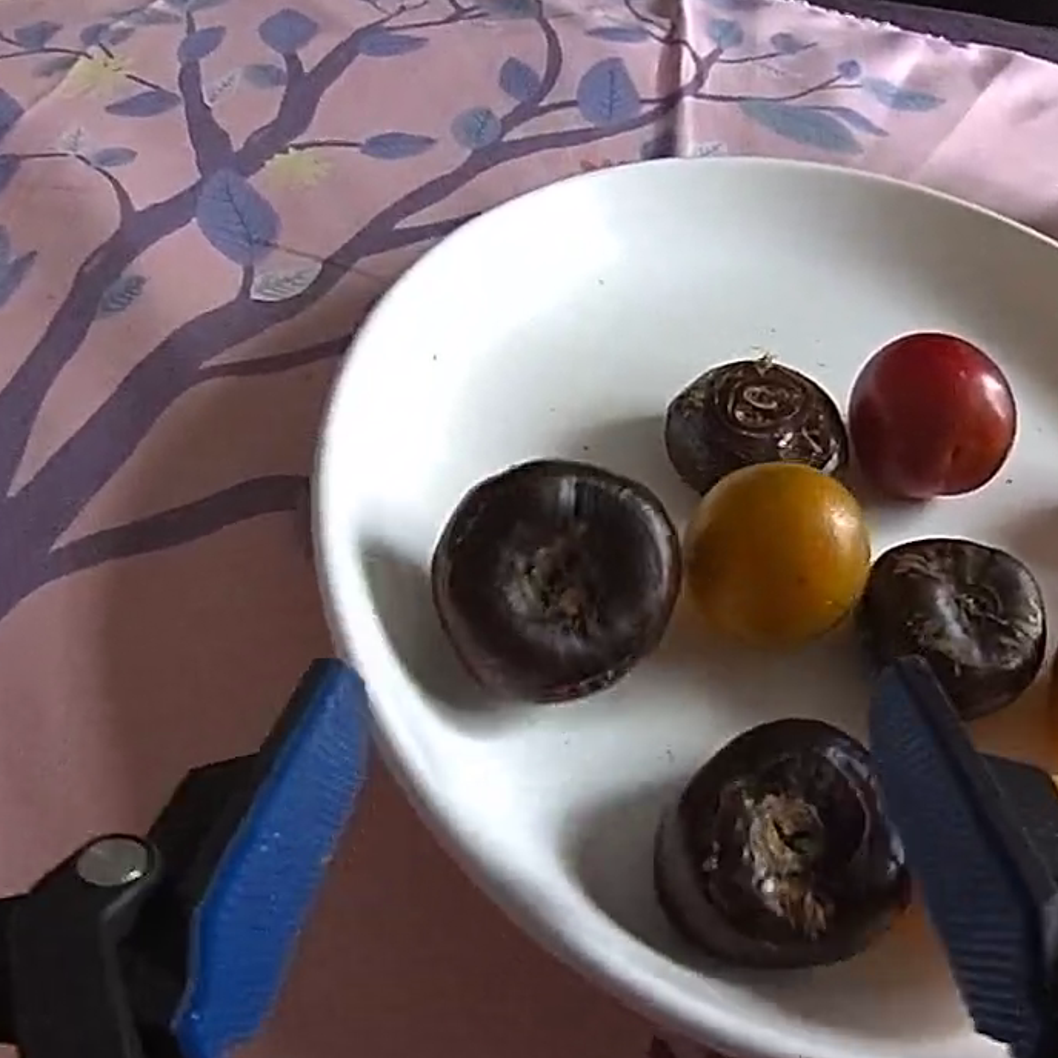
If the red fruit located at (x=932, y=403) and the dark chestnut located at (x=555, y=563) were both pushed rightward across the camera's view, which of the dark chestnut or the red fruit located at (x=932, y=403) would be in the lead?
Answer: the red fruit
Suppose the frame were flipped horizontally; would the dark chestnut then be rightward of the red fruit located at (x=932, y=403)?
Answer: yes
